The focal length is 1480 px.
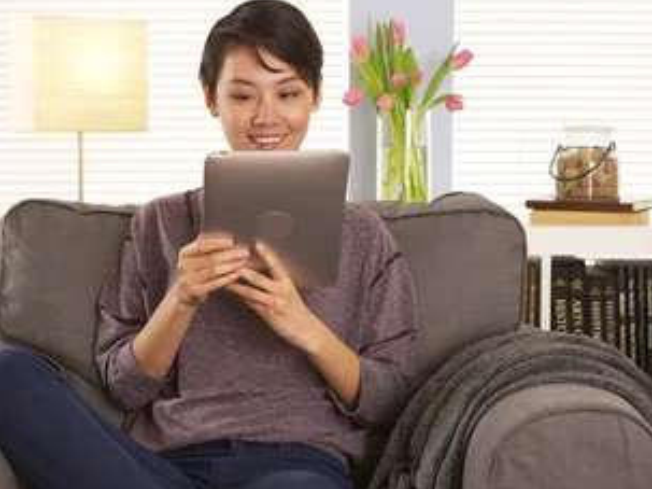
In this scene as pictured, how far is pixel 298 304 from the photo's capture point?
208cm

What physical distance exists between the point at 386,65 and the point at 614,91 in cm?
60

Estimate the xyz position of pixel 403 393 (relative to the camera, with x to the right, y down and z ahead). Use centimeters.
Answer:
(12, 22, 222)

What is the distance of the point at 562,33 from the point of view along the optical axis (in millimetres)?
3517

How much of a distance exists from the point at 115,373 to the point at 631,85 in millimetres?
1768

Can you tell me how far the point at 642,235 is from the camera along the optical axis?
2914mm

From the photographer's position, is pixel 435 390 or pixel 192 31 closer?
pixel 435 390

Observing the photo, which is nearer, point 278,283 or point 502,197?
point 278,283

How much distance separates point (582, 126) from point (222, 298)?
1405 mm

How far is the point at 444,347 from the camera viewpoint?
7.75 ft

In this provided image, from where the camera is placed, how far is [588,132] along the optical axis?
3.09 meters

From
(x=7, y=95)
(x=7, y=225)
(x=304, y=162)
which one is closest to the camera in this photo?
(x=304, y=162)

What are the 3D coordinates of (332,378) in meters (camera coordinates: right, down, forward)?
(0.01, 0.19, 2.14)

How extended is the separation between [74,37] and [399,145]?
756mm

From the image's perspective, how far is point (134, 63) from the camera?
293 centimetres

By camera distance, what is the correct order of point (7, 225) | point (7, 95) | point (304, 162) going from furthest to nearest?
point (7, 95) → point (7, 225) → point (304, 162)

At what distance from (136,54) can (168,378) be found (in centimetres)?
91

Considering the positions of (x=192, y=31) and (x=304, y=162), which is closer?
(x=304, y=162)

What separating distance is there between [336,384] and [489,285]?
1.24ft

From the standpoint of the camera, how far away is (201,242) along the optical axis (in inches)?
79.3

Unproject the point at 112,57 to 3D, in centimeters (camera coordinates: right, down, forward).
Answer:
(-42, -37, 291)

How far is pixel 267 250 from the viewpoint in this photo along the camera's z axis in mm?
2025

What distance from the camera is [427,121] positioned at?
341 cm
